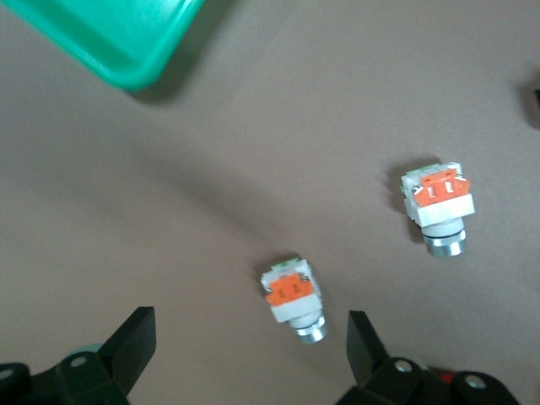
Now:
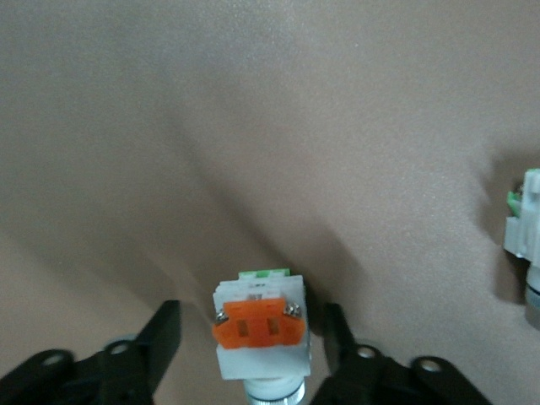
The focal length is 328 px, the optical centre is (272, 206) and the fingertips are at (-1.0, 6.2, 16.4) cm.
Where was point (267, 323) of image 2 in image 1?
[293, 287]
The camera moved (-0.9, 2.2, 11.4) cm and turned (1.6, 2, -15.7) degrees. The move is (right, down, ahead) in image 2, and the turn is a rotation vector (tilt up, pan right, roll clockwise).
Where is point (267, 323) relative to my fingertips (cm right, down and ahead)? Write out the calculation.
Same point in image 1: (293, 287)
Lens distortion: small
With the camera's turn undone = (293, 287) rotated by (-1.6, -2, 15.7) degrees = (258, 298)
Disparity in y = 298 - 323 = -25 px
Pixels from centre = 298 - 206 = 92 px
Depth = (focal length · move down - pixels from centre · move ahead) / disparity = (328 · 2.2 - 92 · 11.4) / (-25) = (721.6 - 1048.8) / (-25) = -327.2 / (-25) = 13.1 cm
Right of the camera = (x - centre x) · depth / focal length = (267 - 272) · 13.1 / 328 = -0.2 cm
Down from the camera = (y - centre y) · depth / focal length = (323 - 206) · 13.1 / 328 = 4.7 cm
From the fingertips = (right, down, depth) - fingertips = (-0.2, 4.7, 13.1) - (-1.0, 6.2, 16.4) = (0.8, -1.5, -3.3) cm
Between the fingers? maybe
